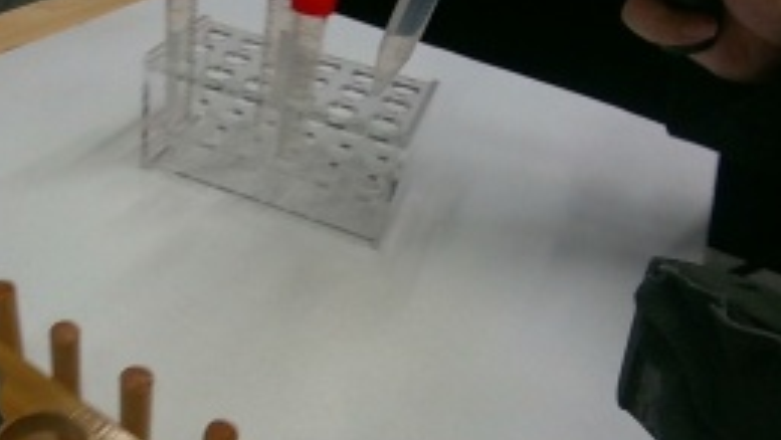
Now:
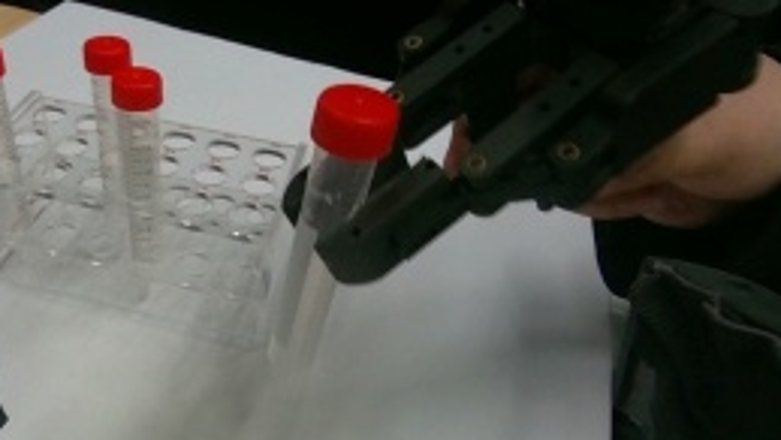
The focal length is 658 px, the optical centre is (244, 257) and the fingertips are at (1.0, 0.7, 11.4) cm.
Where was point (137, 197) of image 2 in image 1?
[295, 97]
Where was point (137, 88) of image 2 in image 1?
out of view
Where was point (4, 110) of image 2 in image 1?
[191, 16]
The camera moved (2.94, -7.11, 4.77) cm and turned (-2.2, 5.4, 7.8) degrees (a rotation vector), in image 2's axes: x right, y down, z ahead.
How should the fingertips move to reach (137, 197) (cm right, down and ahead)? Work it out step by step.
Match in image 1: (295, 97)
Lens distortion: small
Corrected for the turn = (295, 97) rotated by (2.2, -5.4, -7.8) degrees = (209, 69)
Disparity in y = 69 − 197 = -128 px
Pixels from centre = 69 − 257 = -188 px
Depth = (focal length × move down − pixels from centre × move ahead) ÷ disparity = (658 × (-7.11) − (-188) × 4.77) ÷ (-128) = (-4678.38 − (-896.76)) ÷ (-128) = -3781.62 ÷ (-128) = 29.5 cm
Right of the camera = (x − centre x) × depth ÷ focal length = (137 − 244) × 29.5 ÷ 658 = -4.8 cm
Down from the camera = (y − centre y) × depth ÷ focal length = (197 − 257) × 29.5 ÷ 658 = -2.7 cm
Offset = (right, down, depth) − fingertips = (-4.8, -2.7, 29.5) − (1.0, 0.7, 11.4) = (-5.8, -3.4, 18.1) cm
Between the fingers? no
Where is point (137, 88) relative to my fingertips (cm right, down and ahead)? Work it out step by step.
Match in image 1: out of view, so can't triangulate
Depth by eye ≈ 26.1 cm
Right of the camera = (x − centre x) × depth ÷ focal length = (137 − 244) × 26.1 ÷ 658 = -4.2 cm
Down from the camera = (y − centre y) × depth ÷ focal length = (88 − 257) × 26.1 ÷ 658 = -6.7 cm
Offset = (right, down, depth) − fingertips = (-4.2, -6.7, 26.1) − (1.0, 0.7, 11.4) = (-5.2, -7.4, 14.7) cm
Between the fingers? no
